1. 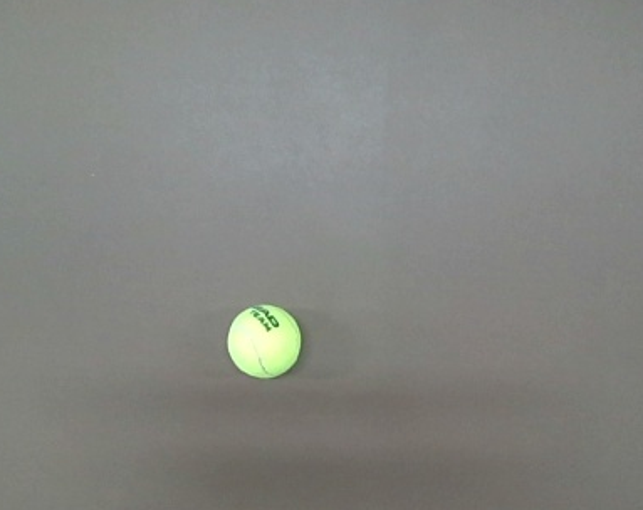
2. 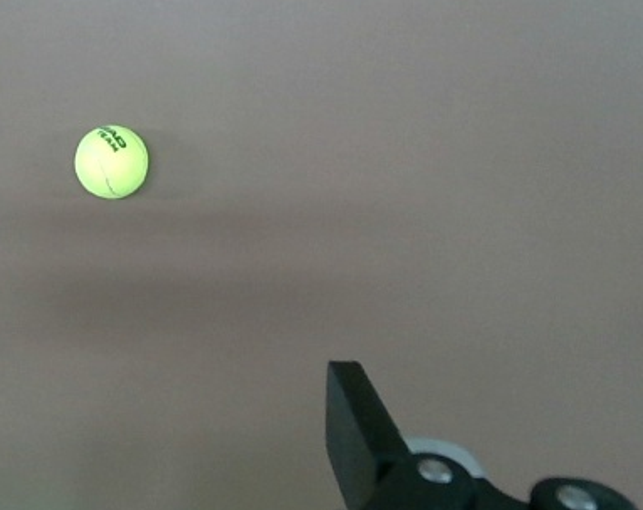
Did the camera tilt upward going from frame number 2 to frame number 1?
Yes.

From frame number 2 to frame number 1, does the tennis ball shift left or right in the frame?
Right.

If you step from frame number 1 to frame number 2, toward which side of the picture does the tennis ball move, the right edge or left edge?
Left edge.

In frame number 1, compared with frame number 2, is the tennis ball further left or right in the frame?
Right.

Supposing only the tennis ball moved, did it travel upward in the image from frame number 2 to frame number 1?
No.

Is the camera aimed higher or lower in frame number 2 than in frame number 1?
Lower.

